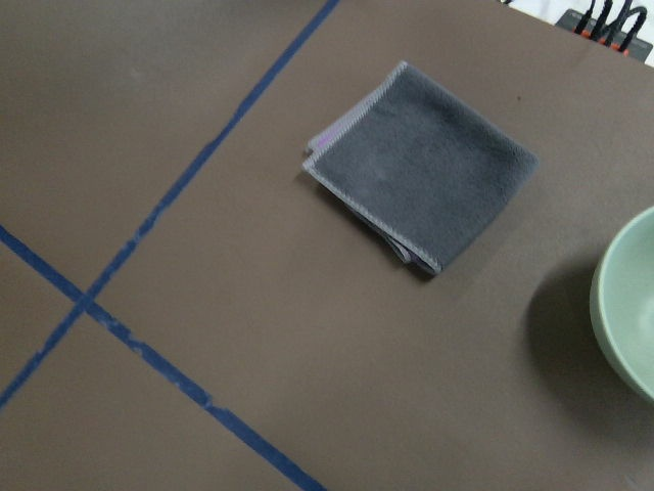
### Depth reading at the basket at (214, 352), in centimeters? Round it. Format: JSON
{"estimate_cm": null}

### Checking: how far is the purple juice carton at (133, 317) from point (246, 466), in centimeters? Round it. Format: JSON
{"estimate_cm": null}

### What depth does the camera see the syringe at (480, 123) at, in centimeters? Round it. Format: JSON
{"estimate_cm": null}

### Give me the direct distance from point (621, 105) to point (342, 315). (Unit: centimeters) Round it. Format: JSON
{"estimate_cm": 25}

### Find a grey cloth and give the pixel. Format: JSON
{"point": [421, 165]}

